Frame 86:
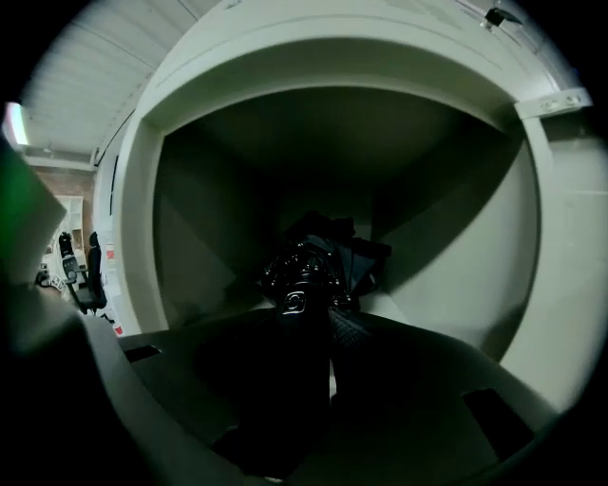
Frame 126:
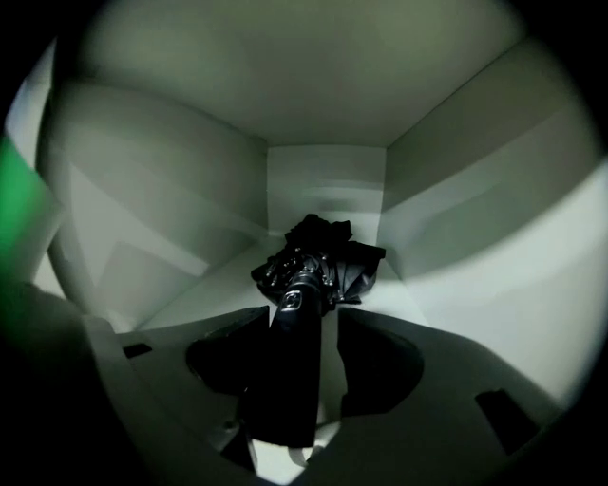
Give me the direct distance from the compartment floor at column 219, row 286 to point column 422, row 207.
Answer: The estimated distance from point column 422, row 207 to the compartment floor at column 219, row 286 is 29.2cm.
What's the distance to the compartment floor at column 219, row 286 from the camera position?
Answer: The camera is separated from the compartment floor at column 219, row 286 by 18.5cm.
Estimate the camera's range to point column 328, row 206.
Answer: By my estimate, point column 328, row 206 is 32.8cm from the camera.
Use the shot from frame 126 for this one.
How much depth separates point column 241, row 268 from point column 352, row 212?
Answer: Depth-wise, point column 352, row 212 exceeds point column 241, row 268 by 9.1cm.
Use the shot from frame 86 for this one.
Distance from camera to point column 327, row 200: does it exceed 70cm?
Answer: No
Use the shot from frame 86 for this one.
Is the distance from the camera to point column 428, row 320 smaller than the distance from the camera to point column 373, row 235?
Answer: Yes
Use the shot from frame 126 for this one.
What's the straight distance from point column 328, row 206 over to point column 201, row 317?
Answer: Point column 328, row 206 and point column 201, row 317 are 31.3cm apart.
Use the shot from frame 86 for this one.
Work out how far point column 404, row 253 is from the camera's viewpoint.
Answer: Point column 404, row 253 has a depth from the camera of 20.5cm.
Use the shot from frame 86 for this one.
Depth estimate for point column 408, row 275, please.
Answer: In camera coordinates, point column 408, row 275 has a depth of 18.5cm.
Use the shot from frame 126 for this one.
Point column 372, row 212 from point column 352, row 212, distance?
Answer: The segment joining point column 372, row 212 and point column 352, row 212 has a length of 4.4cm.
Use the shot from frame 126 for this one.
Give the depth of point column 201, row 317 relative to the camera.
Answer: Point column 201, row 317 is at a depth of 13.0cm.
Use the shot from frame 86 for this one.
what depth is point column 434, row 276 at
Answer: Seen from the camera, point column 434, row 276 lies at a depth of 12.7cm.
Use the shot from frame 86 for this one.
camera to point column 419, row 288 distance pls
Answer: The distance between the camera and point column 419, row 288 comes out to 15.2cm.
